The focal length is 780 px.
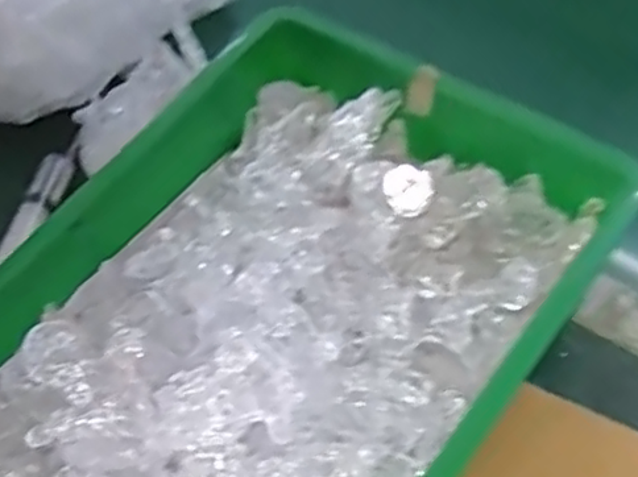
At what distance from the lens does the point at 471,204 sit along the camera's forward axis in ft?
1.647

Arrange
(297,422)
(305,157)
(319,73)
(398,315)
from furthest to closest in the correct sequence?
1. (319,73)
2. (305,157)
3. (398,315)
4. (297,422)

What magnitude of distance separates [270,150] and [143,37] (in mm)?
193

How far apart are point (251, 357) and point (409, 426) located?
95 mm

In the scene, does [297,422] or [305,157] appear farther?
[305,157]

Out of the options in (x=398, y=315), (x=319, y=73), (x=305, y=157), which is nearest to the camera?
(x=398, y=315)

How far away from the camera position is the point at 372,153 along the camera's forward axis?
1.700ft

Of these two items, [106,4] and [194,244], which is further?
[106,4]

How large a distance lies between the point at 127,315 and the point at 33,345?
0.055 meters

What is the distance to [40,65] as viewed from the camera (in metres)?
0.531

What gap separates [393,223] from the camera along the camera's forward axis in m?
0.496

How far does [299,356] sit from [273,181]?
4.99 inches

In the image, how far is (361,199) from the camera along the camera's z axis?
19.67 inches

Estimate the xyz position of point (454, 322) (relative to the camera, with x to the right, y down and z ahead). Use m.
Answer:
(0.080, 0.050, 0.457)

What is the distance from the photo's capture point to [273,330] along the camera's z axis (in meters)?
0.432

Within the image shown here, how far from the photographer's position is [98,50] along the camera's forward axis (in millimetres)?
590

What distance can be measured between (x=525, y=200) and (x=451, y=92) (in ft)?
0.263

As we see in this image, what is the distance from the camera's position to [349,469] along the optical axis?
38.6 centimetres

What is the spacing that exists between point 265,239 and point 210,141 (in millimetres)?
87

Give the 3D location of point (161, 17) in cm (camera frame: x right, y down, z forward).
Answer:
(-12.1, -16.7, 64.5)

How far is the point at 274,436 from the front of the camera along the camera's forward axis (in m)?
0.402

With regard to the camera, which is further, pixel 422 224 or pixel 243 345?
pixel 422 224

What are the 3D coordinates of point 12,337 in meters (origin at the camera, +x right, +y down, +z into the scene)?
(-0.176, 0.058, 0.450)
